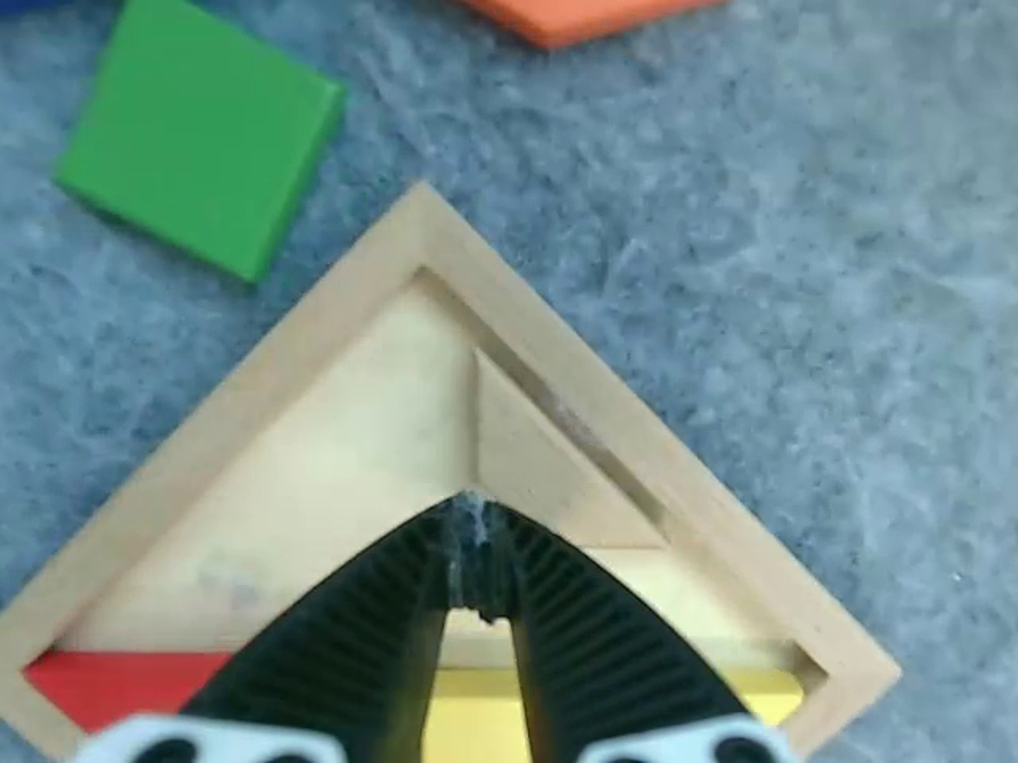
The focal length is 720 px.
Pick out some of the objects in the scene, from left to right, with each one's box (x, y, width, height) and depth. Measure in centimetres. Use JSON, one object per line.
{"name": "natural wood triangle block", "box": [0, 184, 899, 573], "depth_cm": 12.5}
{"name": "red block", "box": [24, 652, 208, 81], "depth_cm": 12.5}
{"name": "green block", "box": [56, 0, 289, 281], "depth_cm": 11.2}
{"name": "yellow block", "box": [423, 669, 380, 94], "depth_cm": 12.6}

